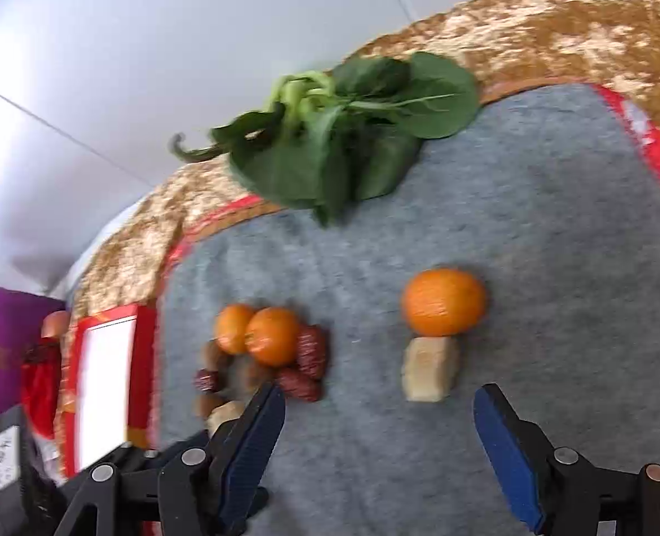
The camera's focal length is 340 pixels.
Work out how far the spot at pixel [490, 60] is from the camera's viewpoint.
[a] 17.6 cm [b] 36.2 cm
a
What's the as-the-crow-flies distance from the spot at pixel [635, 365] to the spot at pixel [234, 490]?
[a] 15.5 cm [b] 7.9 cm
a
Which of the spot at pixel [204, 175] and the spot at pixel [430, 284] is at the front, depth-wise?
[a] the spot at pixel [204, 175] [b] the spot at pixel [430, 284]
b
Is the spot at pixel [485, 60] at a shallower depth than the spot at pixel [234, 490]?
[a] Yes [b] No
b
